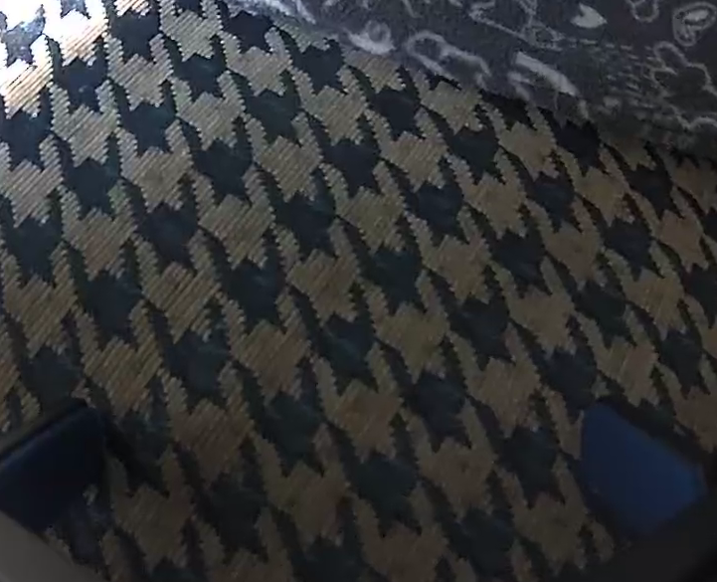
Between the sofa seat @ 225,244 and the point at 107,442, the greater distance from the camera belongs to the sofa seat @ 225,244.
A straight line from the point at 153,397 to the sofa seat @ 225,244 would be 40mm long.
Going straight from the point at 107,442 to the point at 379,572 covers 62mm.
The distance from the camera to the point at 7,450 is 104mm.
Of the two, the point at 221,384 and the point at 663,572, the one nearest the camera is the point at 663,572.
Seen from the camera, the point at 153,397 lies at a depth of 152mm.
The distance of the point at 663,572 from the point at 386,571 is about 84mm.
distance from the point at 7,450 to the point at 221,384 is roughly 58mm
